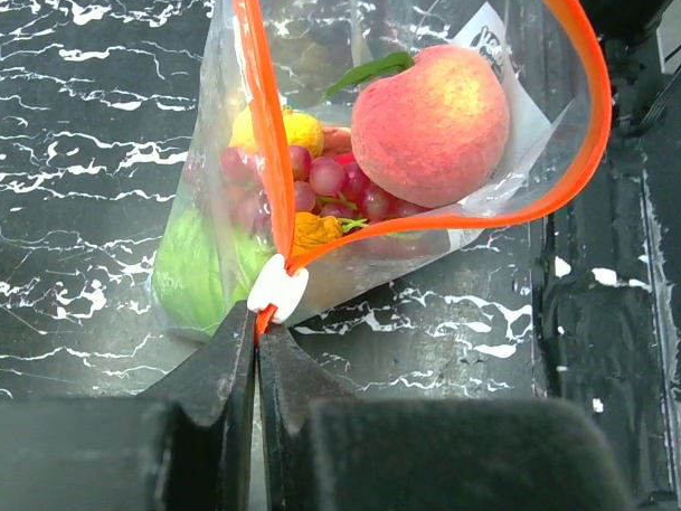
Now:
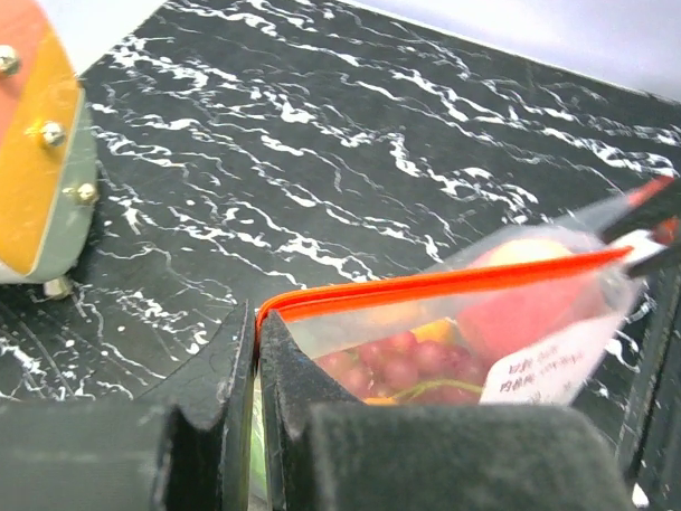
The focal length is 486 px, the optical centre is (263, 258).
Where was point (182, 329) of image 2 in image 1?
[41, 297]
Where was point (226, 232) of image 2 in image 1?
[53, 172]
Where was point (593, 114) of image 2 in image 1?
out of view
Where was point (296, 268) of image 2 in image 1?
[144, 181]
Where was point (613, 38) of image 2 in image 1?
out of view
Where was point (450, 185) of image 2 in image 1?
[280, 26]
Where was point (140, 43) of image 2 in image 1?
out of view
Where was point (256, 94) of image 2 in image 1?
[36, 7]
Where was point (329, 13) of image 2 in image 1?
out of view
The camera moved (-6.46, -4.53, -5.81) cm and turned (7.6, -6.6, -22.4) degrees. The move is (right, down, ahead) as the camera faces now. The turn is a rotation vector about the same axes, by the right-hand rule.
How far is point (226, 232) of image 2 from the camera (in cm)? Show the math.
In image 1: (53, 172)
Lens distortion: small
Corrected for the turn = (53, 172) rotated by (-7.6, 6.6, 22.4) degrees = (152, 179)
Parallax in x = 152 - 226 = -74 px
Pixels from centre = 152 - 263 = -111 px
Depth = (focal length * move right - pixels from centre * move ahead) / parallax = (486 * (-6.46) - (-111) * (-5.81)) / (-74) = (-3139.56 - 644.91) / (-74) = -3784.47 / (-74) = 51.1 cm
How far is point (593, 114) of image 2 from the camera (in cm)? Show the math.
In image 1: out of view, so can't triangulate
Depth by eye ≈ 56.4 cm
